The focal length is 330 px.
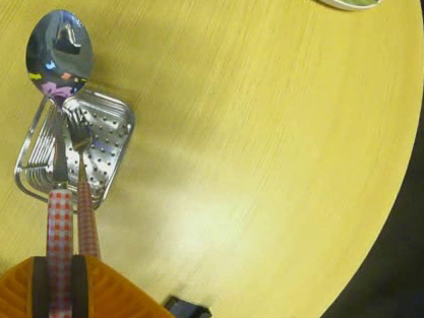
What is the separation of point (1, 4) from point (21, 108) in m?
0.160

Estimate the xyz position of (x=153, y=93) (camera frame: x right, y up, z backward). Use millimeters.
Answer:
(-59, 78, -335)

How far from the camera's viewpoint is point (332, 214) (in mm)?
379

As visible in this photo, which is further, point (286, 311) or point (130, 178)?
point (286, 311)

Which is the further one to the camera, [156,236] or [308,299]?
[308,299]

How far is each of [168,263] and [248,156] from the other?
0.149m

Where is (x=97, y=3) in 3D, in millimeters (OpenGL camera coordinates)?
(-116, 203, -324)

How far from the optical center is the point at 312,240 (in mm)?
371

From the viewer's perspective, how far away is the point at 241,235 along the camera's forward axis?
352mm

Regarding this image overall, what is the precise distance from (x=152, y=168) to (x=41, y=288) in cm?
23.5

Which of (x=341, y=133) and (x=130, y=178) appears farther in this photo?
(x=341, y=133)

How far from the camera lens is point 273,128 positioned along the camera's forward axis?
14.27 inches

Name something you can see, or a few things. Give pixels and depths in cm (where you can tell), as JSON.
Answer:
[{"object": "counter", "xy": [240, 88], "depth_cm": 35.5}, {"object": "holder", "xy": [106, 144], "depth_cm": 30.9}, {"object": "fork", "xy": [82, 190]}, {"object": "spoon", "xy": [59, 54]}]

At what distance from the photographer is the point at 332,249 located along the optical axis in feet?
1.242

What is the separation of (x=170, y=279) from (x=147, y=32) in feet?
0.989

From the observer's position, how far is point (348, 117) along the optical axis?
1.277ft

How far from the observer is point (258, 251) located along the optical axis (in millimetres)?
355

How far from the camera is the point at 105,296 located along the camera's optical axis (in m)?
0.108
